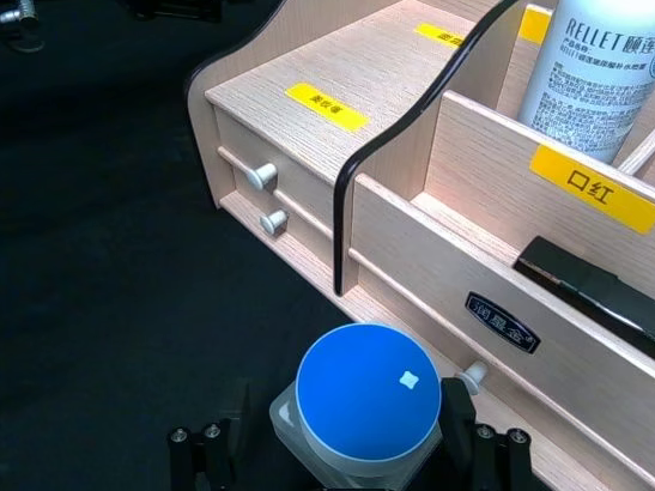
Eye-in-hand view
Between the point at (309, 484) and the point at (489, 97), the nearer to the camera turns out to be the point at (309, 484).
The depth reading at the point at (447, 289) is 19cm.
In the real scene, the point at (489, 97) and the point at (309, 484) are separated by 21cm, point to point.
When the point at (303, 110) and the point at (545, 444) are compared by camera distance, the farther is the point at (303, 110).
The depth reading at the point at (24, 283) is 27cm.
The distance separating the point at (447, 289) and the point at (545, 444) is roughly 8cm.
